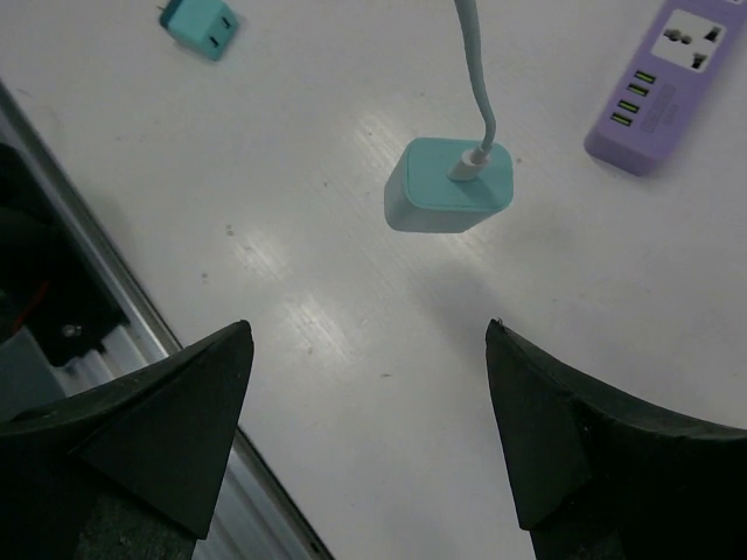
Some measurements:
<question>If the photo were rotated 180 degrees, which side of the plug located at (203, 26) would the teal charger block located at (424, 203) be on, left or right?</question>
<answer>Left.</answer>
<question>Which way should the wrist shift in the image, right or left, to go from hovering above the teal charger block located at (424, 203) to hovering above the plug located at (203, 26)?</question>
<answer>Left.</answer>
